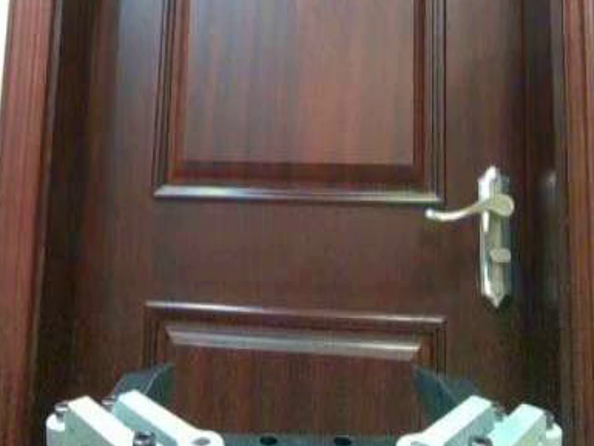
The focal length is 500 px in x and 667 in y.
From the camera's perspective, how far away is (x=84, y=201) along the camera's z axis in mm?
769

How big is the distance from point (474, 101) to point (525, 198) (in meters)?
0.127

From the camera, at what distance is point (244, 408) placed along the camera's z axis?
2.389ft

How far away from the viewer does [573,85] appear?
630mm

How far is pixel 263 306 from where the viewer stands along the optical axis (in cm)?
74.0

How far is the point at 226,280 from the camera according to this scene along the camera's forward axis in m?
0.748

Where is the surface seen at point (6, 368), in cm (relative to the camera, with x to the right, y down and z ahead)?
(-38.6, 14.5, 64.1)

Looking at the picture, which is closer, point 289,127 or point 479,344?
point 479,344

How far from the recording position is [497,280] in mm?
706

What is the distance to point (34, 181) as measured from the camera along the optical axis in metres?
0.666

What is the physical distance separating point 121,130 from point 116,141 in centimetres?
1.5

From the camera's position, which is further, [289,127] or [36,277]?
[289,127]

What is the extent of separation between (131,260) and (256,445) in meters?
0.669

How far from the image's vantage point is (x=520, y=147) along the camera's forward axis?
0.728m

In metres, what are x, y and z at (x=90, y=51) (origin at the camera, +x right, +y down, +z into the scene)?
(-0.333, -0.207, 0.780)

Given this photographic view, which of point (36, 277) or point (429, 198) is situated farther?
point (429, 198)

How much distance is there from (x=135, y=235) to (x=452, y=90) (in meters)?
0.509

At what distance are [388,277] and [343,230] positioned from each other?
8.1 cm

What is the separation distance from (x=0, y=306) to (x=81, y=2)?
14.33 inches

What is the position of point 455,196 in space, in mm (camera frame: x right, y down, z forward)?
(229, -29, 735)

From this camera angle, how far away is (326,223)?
29.34 inches
